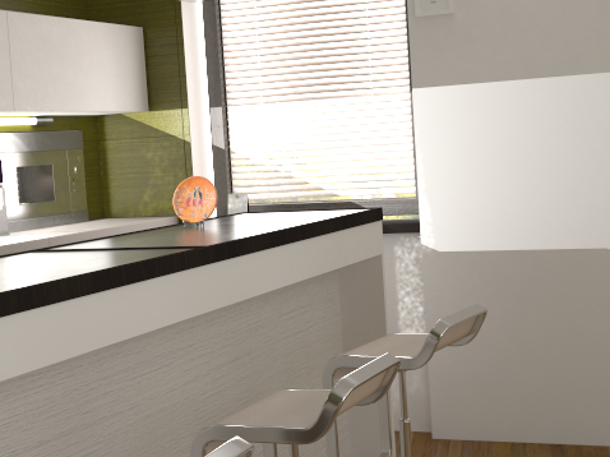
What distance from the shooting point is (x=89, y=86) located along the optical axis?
5435mm

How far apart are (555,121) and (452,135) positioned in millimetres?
480

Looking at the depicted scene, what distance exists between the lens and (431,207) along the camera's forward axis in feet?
17.1

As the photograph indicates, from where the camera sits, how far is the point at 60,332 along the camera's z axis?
2.78 metres

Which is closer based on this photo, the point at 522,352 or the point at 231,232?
the point at 231,232

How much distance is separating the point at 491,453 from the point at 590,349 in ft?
2.09

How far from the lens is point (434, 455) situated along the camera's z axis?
199 inches

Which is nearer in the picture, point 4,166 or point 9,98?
point 9,98

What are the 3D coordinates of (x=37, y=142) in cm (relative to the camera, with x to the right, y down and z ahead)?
(-129, -42, 558)

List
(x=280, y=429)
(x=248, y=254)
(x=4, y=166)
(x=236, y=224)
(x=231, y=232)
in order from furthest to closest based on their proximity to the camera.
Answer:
(x=4, y=166) → (x=236, y=224) → (x=231, y=232) → (x=248, y=254) → (x=280, y=429)

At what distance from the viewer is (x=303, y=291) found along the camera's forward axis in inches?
178

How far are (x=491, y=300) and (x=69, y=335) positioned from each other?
2.73 meters

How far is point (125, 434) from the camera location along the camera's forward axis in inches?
133

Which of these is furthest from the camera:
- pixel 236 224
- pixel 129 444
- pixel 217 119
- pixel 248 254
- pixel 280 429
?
pixel 217 119

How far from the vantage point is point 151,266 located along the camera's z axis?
313 centimetres

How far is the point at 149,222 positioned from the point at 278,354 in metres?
1.57

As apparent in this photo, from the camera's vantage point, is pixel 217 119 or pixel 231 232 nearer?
pixel 231 232

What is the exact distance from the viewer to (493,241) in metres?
5.10

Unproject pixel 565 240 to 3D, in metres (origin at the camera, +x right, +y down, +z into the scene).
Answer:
(1.16, 0.05, 4.96)

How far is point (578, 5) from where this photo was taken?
484cm

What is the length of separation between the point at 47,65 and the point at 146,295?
2.34 metres

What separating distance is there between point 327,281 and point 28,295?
7.23 feet

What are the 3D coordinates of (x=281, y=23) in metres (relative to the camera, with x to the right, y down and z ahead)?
(-0.12, -1.05, 5.77)
